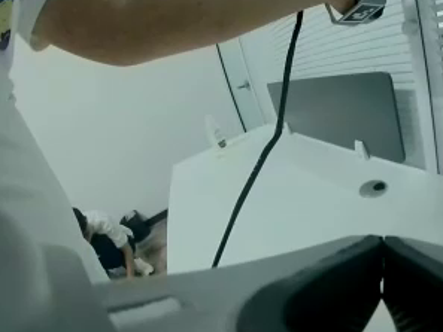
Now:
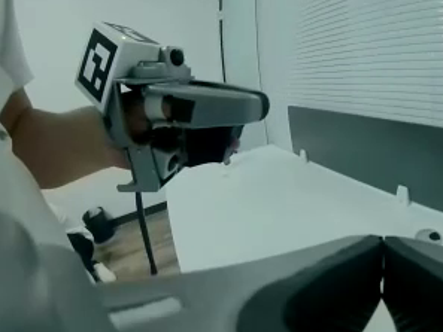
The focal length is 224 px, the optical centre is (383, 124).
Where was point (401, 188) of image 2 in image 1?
[358, 142]
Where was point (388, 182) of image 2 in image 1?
[347, 138]
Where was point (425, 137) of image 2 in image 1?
[365, 86]
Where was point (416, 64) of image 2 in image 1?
hidden
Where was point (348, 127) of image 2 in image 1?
[309, 91]
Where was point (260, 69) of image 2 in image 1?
[244, 56]
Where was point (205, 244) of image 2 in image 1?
[191, 211]
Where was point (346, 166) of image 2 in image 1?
[317, 129]
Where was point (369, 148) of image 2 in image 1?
[328, 108]
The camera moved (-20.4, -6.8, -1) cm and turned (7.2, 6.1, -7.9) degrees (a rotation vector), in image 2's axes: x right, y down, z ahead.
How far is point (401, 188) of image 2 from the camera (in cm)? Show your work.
Same point in image 1: (358, 142)
Lens distortion: small
With the camera's turn undone = (358, 142) rotated by (-7.2, -6.1, 7.9) degrees = (329, 166)
Disparity in x = 329 - 401 = -72 px
Pixels from centre = 329 - 383 = -54 px
Depth = (focal length * move right - pixels from centre * move ahead) / disparity = (224 * (-20.4) - (-54) * (-1)) / (-72) = (-4569.6 - 54) / (-72) = -4623.6 / (-72) = 64.2 cm
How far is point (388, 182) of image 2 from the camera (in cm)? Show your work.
Same point in image 1: (347, 138)
Lens distortion: small
With the camera's turn undone = (347, 138) rotated by (-7.2, -6.1, 7.9) degrees = (318, 160)
Disparity in x = 318 - 388 = -70 px
Pixels from centre = 318 - 383 = -65 px
Depth = (focal length * move right - pixels from centre * move ahead) / disparity = (224 * (-20.4) - (-65) * (-1)) / (-70) = (-4569.6 - 65) / (-70) = -4634.6 / (-70) = 66.2 cm
